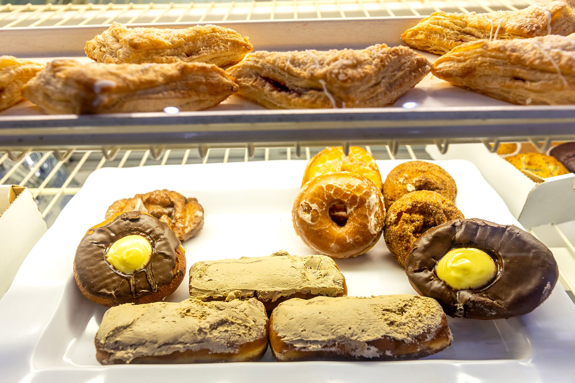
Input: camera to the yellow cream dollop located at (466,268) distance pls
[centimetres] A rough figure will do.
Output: 31
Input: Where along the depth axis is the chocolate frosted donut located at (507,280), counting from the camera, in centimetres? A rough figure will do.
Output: 30
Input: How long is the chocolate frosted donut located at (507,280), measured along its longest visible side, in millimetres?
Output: 105
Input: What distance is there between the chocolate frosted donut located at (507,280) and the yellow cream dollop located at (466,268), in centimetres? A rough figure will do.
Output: 3
